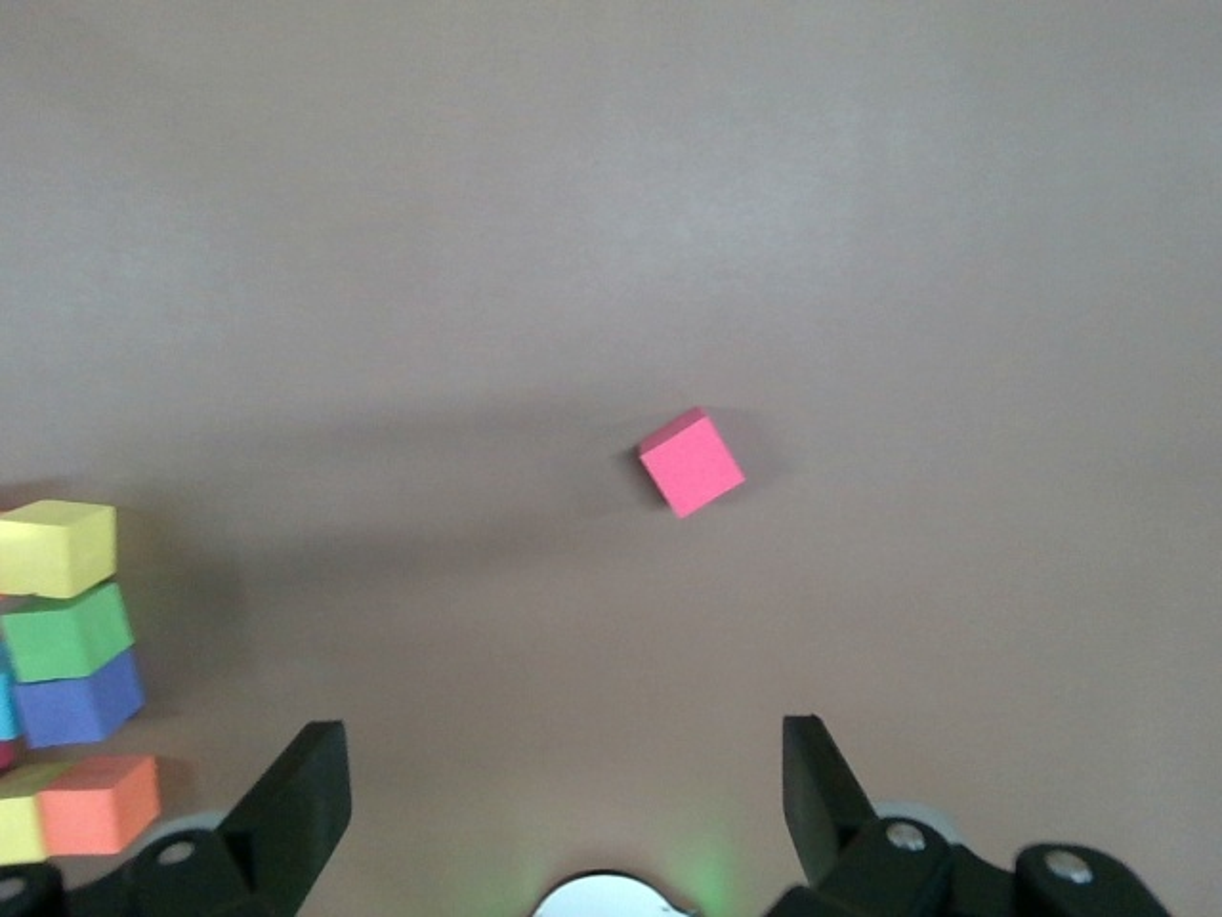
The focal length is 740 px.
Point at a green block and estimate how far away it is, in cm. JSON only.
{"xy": [62, 639], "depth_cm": 59.2}
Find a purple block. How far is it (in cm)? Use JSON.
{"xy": [65, 711], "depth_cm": 60.8}
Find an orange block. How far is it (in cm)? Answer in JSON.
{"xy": [104, 801], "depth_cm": 62.8}
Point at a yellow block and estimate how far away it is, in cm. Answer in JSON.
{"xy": [58, 545], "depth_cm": 57.0}
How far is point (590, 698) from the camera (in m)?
0.676
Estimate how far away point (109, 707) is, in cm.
62.5
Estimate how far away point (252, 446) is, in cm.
62.5
